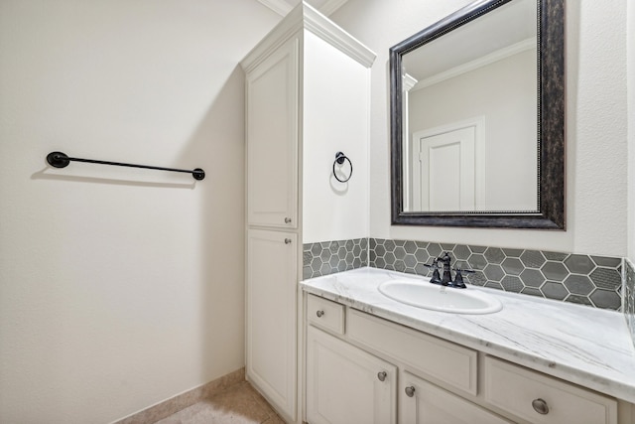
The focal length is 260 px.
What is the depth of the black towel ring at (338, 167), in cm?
142.2
